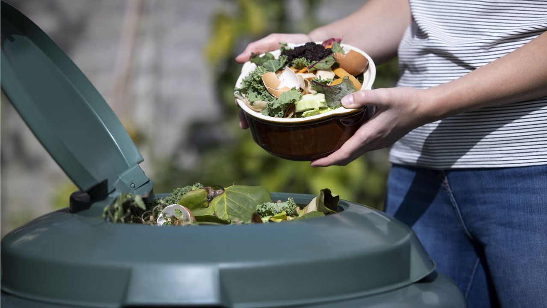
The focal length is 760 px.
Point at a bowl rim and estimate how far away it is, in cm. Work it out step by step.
Pixel: (313, 118)
Opposite edges: (235, 101), (375, 77)
Size in the image = √((375 - 235)² + (101 - 77)²) = 142 px
True size ≈ 21.9 cm
Distance from the camera = focal length × true size / size in the image = 760 × 21.9 / 142 = 117.2 cm
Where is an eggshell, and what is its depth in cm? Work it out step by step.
Pixel: (172, 213)
Opposite edges: (158, 216), (191, 212)
Size in the image = √((191 - 158)² + (216 - 212)²) = 33 px
True size ≈ 4.7 cm
Distance from the camera = focal length × true size / size in the image = 760 × 4.7 / 33 = 108.2 cm
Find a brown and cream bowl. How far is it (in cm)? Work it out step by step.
Pixel: (307, 128)
Opposite edges: (251, 134), (373, 109)
Size in the image = √((373 - 251)² + (134 - 109)²) = 125 px
True size ≈ 18.6 cm
Distance from the camera = focal length × true size / size in the image = 760 × 18.6 / 125 = 113.1 cm
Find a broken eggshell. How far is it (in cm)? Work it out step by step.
Pixel: (280, 81)
Opposite edges: (264, 84), (297, 79)
Size in the image = √((297 - 264)² + (84 - 79)²) = 33 px
True size ≈ 5.1 cm
Distance from the camera = focal length × true size / size in the image = 760 × 5.1 / 33 = 117.5 cm
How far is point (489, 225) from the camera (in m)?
1.204
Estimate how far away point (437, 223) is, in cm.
132.6
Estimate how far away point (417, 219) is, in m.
1.356
